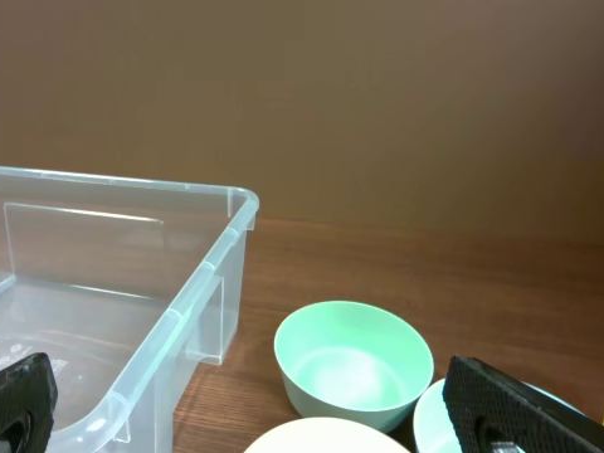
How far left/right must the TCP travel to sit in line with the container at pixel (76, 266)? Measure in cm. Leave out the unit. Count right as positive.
-20.5
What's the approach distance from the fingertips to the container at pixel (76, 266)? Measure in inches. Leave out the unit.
12.4
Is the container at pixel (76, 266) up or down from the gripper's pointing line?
down
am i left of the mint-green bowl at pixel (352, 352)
yes
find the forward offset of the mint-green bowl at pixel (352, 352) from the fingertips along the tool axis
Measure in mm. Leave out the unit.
212
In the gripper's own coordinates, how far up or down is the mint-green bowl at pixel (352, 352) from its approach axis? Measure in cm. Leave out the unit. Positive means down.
18.3
